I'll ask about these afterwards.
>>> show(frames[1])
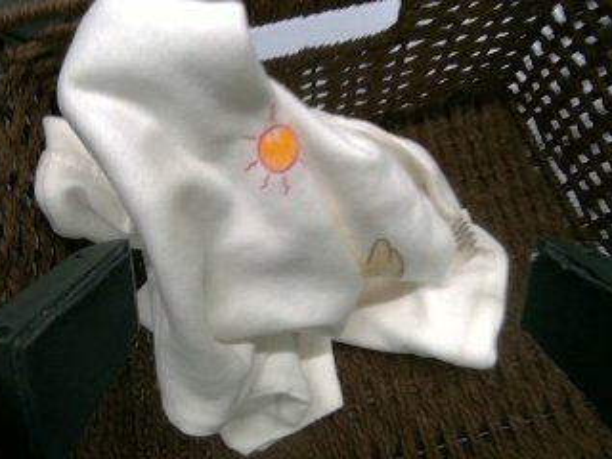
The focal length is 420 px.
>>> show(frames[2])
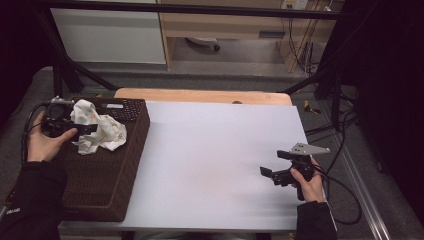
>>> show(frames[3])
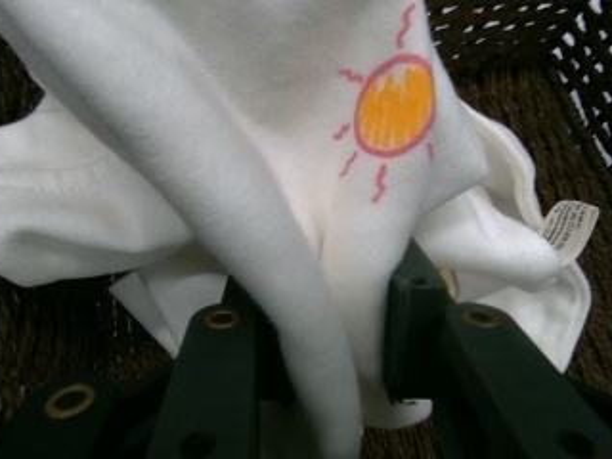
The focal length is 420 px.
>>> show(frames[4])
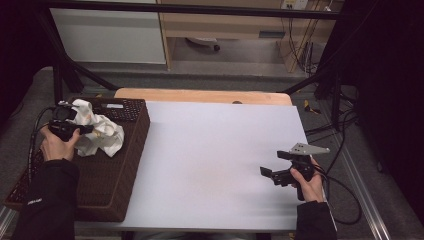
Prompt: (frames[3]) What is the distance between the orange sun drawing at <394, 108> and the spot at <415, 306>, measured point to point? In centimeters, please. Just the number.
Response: 3.7

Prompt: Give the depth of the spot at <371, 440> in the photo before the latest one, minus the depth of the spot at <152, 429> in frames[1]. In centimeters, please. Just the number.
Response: -2.6

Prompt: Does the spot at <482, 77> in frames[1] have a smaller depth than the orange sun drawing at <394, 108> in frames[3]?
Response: No

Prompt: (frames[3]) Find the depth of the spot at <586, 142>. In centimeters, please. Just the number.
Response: 22.1

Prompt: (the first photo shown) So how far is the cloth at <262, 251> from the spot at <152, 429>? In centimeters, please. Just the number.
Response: 12.3

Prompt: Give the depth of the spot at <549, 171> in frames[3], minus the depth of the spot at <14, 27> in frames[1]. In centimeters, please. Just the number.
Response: 6.2

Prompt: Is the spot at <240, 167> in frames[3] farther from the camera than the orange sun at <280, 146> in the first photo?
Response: No

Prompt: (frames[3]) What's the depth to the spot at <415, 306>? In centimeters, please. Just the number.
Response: 7.5

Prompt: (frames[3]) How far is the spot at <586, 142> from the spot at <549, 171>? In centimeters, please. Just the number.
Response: 2.8

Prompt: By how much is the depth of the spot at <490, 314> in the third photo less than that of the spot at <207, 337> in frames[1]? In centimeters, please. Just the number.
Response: 6.4

